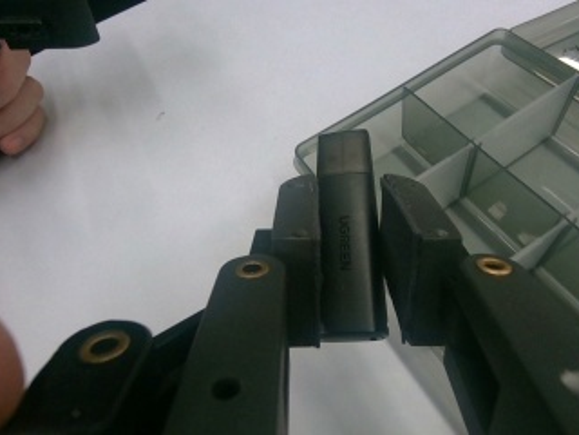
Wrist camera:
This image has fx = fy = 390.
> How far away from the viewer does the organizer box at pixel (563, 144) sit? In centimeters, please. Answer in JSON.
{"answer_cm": 19.5}
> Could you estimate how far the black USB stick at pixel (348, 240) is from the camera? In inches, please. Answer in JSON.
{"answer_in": 4.0}
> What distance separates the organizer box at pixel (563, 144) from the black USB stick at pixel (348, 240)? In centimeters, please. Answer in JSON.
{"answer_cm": 16.4}
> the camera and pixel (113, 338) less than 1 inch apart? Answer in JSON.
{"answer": false}
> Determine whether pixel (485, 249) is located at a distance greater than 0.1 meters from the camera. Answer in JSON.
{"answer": true}
